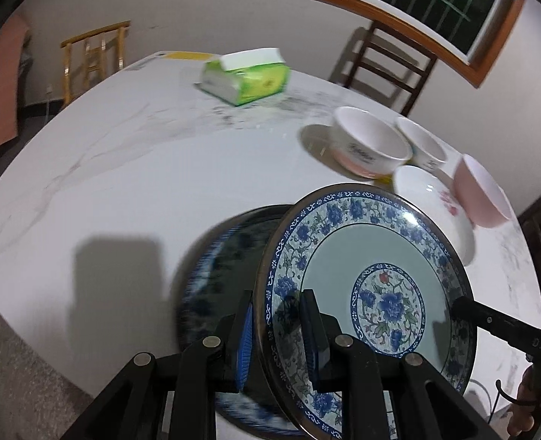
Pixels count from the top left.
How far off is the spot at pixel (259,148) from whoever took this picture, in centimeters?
Close to 29.0 cm.

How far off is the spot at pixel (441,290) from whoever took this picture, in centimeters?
Close to 15.8 cm.

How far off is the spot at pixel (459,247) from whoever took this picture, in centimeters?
Close to 26.1 cm.

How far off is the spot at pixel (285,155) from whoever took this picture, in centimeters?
Close to 29.2 cm.

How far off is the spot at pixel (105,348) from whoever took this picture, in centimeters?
Close to 12.6 cm.

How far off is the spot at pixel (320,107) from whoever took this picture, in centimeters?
Close to 41.3 cm.

